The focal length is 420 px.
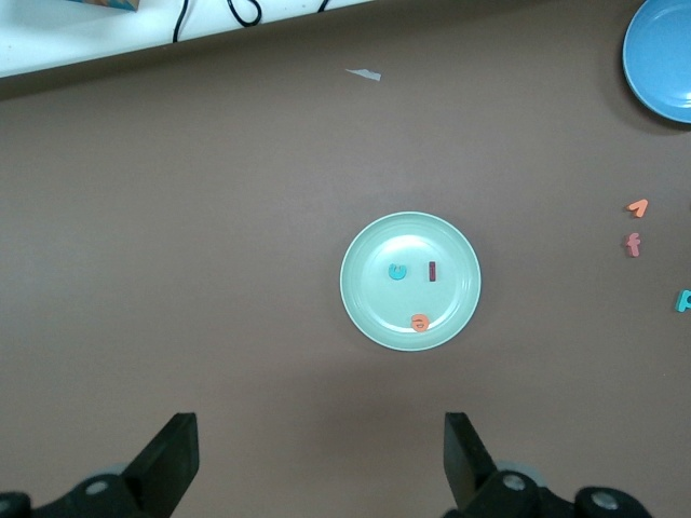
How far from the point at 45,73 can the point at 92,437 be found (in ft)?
1.90

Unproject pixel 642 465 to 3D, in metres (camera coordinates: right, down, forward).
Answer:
(0.416, 0.286, 0.587)

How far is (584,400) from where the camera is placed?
0.59 meters

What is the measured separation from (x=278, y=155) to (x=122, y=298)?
1.078 feet

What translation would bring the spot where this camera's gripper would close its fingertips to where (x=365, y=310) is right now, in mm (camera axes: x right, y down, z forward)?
(34, 5, 443)

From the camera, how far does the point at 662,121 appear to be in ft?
1.91

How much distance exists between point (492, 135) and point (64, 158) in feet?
2.16

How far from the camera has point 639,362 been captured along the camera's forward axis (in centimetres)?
58.8

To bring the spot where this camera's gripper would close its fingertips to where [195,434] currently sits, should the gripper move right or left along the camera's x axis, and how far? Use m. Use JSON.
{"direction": "left", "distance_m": 0.045}

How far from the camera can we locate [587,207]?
592 mm

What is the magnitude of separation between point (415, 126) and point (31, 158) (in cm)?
60.4

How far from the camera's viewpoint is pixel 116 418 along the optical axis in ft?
2.14

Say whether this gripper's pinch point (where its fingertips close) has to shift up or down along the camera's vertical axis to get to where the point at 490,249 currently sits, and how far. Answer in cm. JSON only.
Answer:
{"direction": "up", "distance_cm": 8.2}

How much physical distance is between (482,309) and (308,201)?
30.0 cm

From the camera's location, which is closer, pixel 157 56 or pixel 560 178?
pixel 560 178

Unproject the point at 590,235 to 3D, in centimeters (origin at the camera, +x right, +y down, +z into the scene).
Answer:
(34.4, -4.0, 59.2)

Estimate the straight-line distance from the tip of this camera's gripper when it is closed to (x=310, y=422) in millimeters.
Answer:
496

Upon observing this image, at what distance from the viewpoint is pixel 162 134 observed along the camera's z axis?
641 millimetres

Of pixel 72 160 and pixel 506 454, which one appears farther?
pixel 72 160

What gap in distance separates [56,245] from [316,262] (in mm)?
418

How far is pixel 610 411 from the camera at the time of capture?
59.1 cm

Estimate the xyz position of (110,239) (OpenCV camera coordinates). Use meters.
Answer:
(-0.372, -0.039, 0.649)

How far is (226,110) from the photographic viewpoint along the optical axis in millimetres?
633

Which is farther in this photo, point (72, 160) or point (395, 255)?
point (72, 160)

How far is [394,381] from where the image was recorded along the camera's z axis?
0.62m
